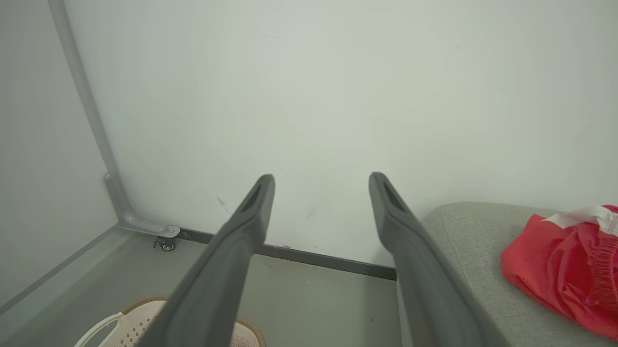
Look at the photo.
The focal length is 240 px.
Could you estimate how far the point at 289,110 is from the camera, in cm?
The camera is 52.0 centimeters from the point at 289,110.

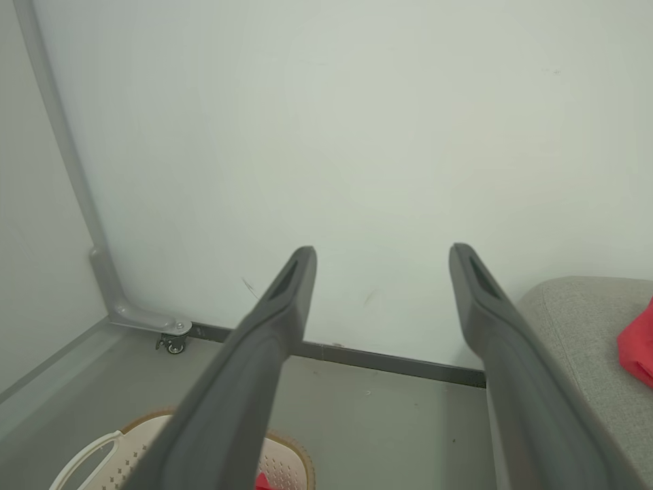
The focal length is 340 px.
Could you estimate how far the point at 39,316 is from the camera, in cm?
The camera is 69.7 centimeters from the point at 39,316.

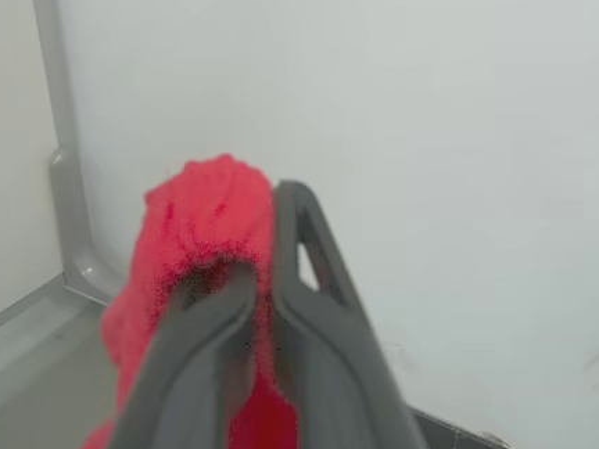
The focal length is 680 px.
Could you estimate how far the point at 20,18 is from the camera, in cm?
The camera is 69.1 centimeters from the point at 20,18.

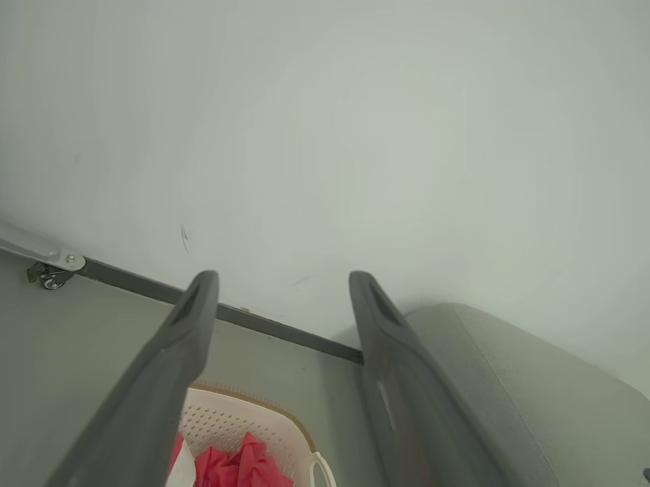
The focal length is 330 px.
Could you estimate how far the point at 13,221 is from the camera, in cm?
The camera is 52.2 centimeters from the point at 13,221.

